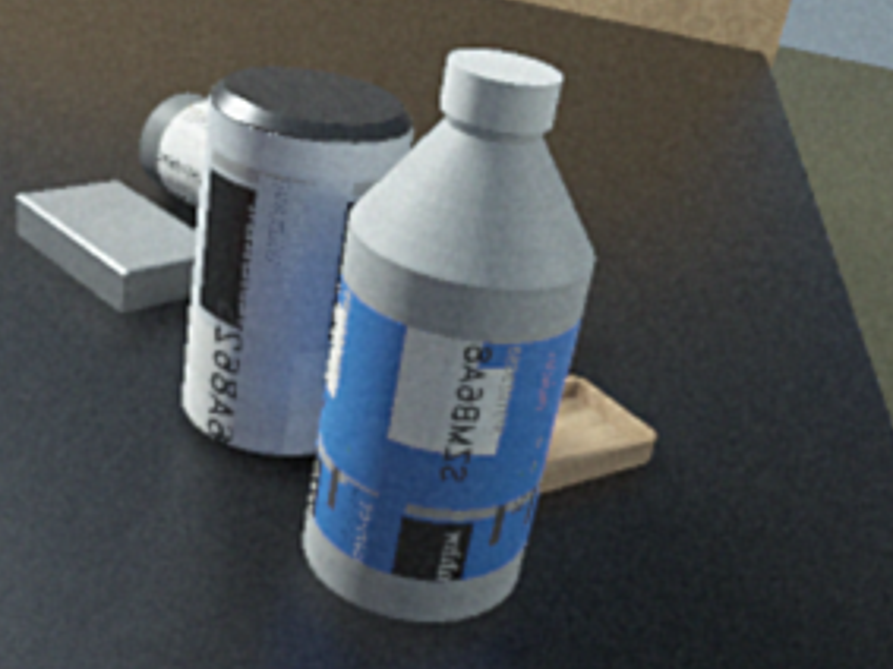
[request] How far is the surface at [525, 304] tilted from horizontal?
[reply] 89 deg.
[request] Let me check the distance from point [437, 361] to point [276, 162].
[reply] 91 mm.
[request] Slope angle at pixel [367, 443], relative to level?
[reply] 90 deg.
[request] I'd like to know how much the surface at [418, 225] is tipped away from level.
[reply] 55 deg.
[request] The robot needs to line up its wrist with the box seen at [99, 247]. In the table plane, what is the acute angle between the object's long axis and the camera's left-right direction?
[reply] 45 deg.
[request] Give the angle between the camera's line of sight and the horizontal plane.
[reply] 26 deg.
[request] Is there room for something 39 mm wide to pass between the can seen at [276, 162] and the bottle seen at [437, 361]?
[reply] Nope.
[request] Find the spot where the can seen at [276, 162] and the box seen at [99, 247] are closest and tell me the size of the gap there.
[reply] 60 mm.
